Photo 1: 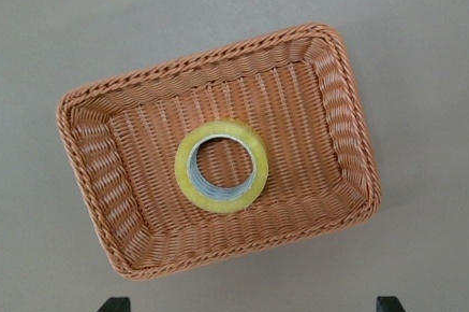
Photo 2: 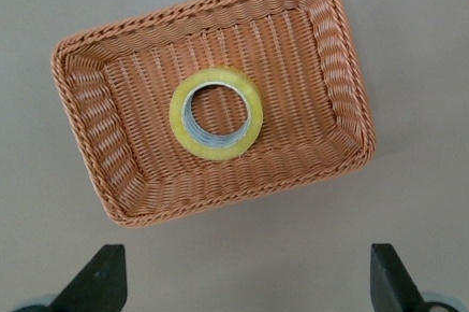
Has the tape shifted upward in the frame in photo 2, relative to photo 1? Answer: yes
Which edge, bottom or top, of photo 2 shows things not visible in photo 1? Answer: bottom
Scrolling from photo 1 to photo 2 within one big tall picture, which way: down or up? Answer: down
